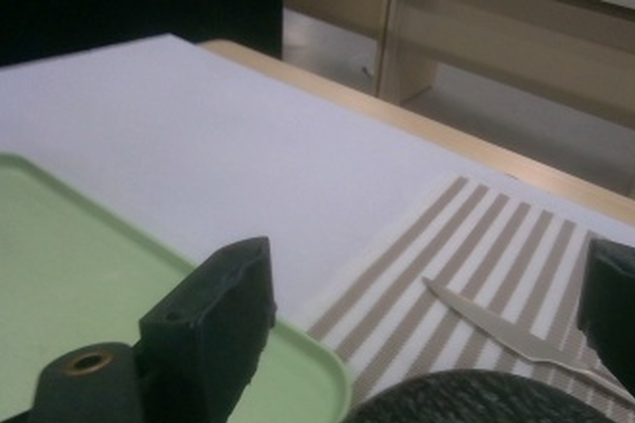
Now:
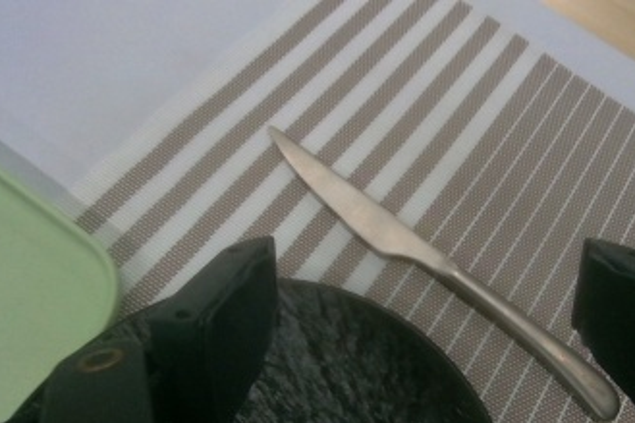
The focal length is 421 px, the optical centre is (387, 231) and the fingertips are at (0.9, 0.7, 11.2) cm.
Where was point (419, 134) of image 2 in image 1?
[525, 280]
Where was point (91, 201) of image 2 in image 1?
[307, 328]
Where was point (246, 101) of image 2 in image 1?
[401, 262]
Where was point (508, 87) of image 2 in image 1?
[574, 251]
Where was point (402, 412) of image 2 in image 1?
out of view
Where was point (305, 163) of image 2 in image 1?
[454, 299]
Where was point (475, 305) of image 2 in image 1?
[612, 395]
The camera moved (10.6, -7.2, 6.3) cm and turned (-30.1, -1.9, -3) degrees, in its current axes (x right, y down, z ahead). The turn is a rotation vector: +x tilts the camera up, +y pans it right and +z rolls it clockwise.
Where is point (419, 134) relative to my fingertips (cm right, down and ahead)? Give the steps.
Same point in image 1: (525, 280)
Lens distortion: small
Corrected for the turn = (525, 280) rotated by (30.1, 1.9, 3) degrees = (556, 56)
Disparity in x = 556 - 419 = 137 px
Pixels from centre = 556 - 387 = 169 px
Depth = (focal length * move right - pixels from centre * move ahead) / disparity = (421 * 10.6 - 169 * 6.3) / 137 = (4462.6 - 1064.7) / 137 = 3397.9 / 137 = 24.8 cm
Right of the camera = (x - centre x) * depth / focal length = (419 - 387) * 24.8 / 421 = 1.9 cm
Down from the camera = (y - centre y) * depth / focal length = (134 - 231) * 24.8 / 421 = -5.7 cm
Offset = (right, down, depth) - fingertips = (1.9, -5.7, 24.8) - (0.9, 0.7, 11.2) = (1.0, -6.4, 13.6) cm
Is that point where the fingertips would close? no
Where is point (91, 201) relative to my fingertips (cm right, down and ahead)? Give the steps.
Same point in image 1: (307, 328)
Lens distortion: small
Corrected for the turn = (307, 328) rotated by (30.1, 1.9, 3) degrees = (321, 97)
Disparity in x = 321 - 91 = 230 px
Pixels from centre = 321 - 387 = -66 px
Depth = (focal length * move right - pixels from centre * move ahead) / disparity = (421 * 10.6 - (-66) * 6.3) / 230 = (4462.6 - (-415.8)) / 230 = 4878.4 / 230 = 21.2 cm
Right of the camera = (x - centre x) * depth / focal length = (91 - 387) * 21.2 / 421 = -14.9 cm
Down from the camera = (y - centre y) * depth / focal length = (201 - 231) * 21.2 / 421 = -1.5 cm
Offset = (right, down, depth) - fingertips = (-14.9, -1.5, 21.2) - (0.9, 0.7, 11.2) = (-15.8, -2.2, 10.0) cm
Is that point where the fingertips would close? no
